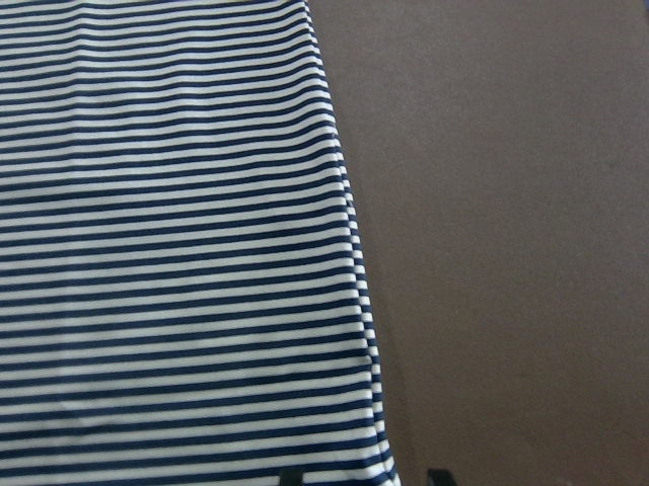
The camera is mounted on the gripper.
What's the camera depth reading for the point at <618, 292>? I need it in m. Around 0.188 meters.
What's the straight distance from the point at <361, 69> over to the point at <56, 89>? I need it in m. Around 0.146 meters.
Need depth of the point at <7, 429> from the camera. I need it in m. Around 0.175 meters.
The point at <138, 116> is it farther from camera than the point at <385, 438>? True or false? True.
